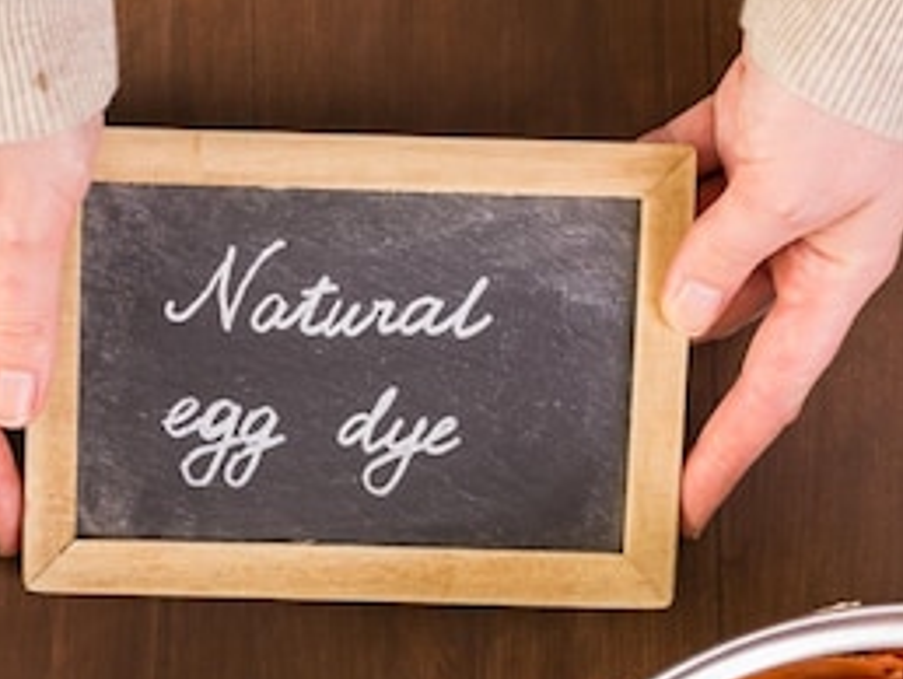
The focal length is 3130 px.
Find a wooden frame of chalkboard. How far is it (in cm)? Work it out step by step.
Location: (369, 372)
Opposite edges: (47, 400), (684, 351)
Span in pixels = √((684 - 47)² + (400 - 351)²) = 639 px
True span ≈ 18.5 cm
Distance = focal length × true span / span in pixels = 3130 × 18.5 / 639 = 90.6 cm
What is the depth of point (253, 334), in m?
0.910
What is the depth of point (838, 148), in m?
0.856
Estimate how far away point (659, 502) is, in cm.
91.0
